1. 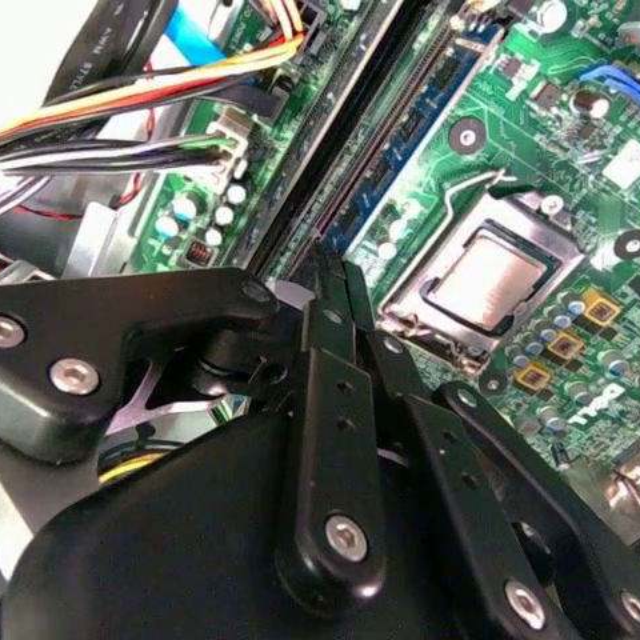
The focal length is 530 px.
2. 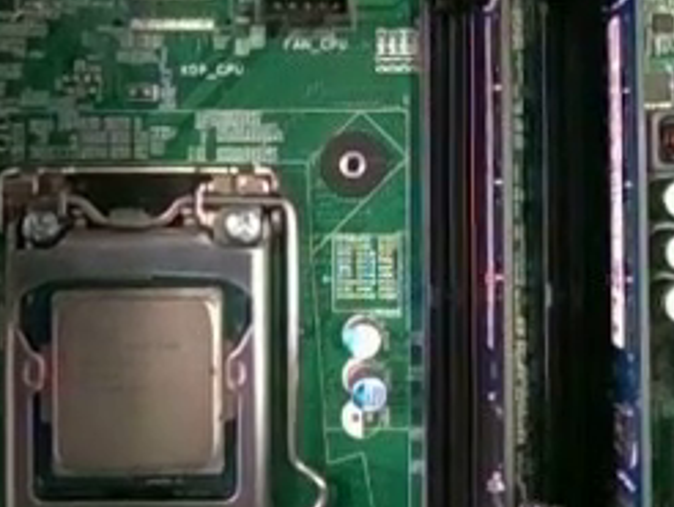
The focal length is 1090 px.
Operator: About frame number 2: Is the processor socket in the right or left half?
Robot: left
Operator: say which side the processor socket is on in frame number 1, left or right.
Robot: right
